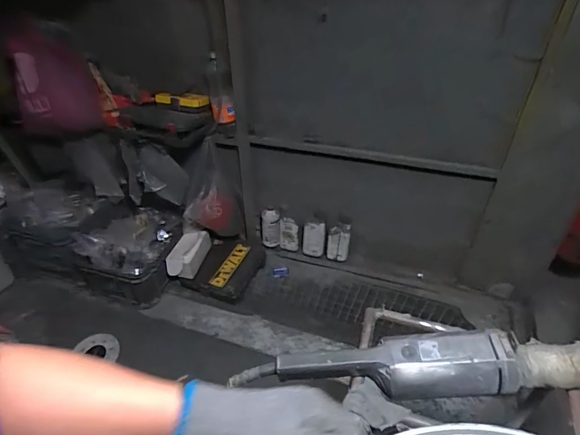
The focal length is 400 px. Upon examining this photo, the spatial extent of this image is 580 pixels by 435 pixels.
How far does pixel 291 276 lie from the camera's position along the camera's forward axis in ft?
5.594

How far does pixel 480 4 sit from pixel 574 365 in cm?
103.9

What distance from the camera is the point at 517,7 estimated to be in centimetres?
116.3

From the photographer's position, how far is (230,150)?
5.097ft

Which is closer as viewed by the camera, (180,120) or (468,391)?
(468,391)

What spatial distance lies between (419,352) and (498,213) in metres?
1.071

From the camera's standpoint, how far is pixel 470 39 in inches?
51.23

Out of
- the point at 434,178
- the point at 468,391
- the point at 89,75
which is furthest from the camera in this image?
the point at 434,178

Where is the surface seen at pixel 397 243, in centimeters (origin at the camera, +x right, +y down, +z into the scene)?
(43.8, 10.6, 164.7)

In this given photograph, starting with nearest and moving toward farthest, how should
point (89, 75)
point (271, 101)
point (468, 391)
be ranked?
point (468, 391) < point (89, 75) < point (271, 101)

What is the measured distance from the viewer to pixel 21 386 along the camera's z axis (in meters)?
0.334

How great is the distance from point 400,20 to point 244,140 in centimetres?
66.0

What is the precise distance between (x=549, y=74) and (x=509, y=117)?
204 mm

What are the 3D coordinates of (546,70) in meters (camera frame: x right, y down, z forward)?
(0.778, -0.447, 1.237)

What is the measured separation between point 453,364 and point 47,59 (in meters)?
1.443

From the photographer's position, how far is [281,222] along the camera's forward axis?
5.552 ft

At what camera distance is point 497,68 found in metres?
1.344

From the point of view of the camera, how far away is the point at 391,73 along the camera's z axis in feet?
5.033

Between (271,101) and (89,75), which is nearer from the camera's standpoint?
(89,75)

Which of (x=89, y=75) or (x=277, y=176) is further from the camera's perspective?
(x=277, y=176)

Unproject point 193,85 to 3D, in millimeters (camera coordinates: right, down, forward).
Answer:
(-364, -494, 1494)

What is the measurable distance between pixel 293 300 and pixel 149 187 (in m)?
0.746

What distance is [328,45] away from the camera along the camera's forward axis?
54.58 inches
